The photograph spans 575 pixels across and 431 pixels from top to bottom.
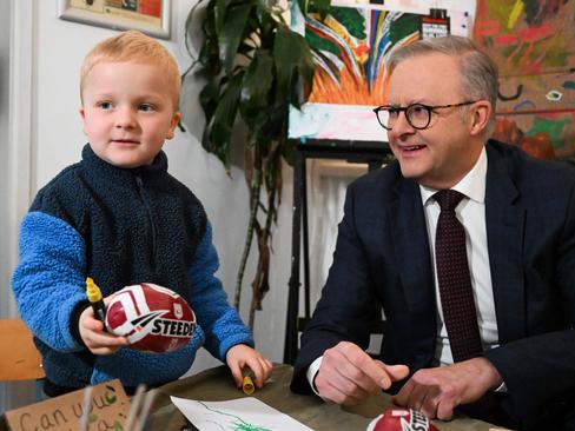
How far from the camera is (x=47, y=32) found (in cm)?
212

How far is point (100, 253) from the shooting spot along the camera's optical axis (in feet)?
3.60

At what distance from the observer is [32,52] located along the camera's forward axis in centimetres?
208

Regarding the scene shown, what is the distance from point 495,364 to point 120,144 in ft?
2.57

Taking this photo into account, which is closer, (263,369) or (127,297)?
(127,297)

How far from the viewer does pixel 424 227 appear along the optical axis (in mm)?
1495

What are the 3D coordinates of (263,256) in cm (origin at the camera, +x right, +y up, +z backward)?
(-10, -17, -269)

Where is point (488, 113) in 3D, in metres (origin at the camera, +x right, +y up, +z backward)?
(0.49, 0.25, -1.59)

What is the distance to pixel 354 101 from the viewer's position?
2438mm

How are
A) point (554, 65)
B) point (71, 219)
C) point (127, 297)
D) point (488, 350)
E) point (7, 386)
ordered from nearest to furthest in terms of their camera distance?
1. point (127, 297)
2. point (71, 219)
3. point (488, 350)
4. point (7, 386)
5. point (554, 65)

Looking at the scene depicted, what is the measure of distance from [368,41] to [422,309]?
132 cm

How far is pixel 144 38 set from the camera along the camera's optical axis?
1.22 meters

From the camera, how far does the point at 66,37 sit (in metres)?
2.17

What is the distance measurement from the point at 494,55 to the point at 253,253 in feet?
4.26

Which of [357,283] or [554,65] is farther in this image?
[554,65]

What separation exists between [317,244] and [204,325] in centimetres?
177

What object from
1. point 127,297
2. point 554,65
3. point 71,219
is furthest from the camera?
point 554,65

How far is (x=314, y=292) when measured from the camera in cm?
310

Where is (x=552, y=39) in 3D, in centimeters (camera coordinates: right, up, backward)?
(99, 66, -246)

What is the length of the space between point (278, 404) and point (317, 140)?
146 centimetres

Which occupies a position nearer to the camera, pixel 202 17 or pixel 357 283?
pixel 357 283

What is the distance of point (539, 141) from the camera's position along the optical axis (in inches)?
98.3

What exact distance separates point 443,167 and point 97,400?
100 cm
